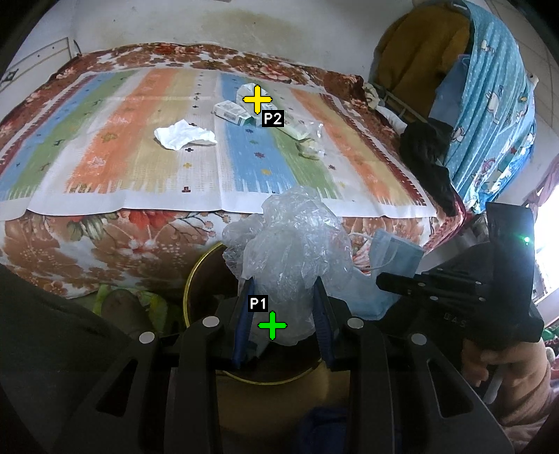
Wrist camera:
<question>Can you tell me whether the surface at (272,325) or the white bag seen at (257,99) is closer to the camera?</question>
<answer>the surface at (272,325)</answer>
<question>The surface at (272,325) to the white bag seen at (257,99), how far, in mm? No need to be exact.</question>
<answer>510 mm</answer>
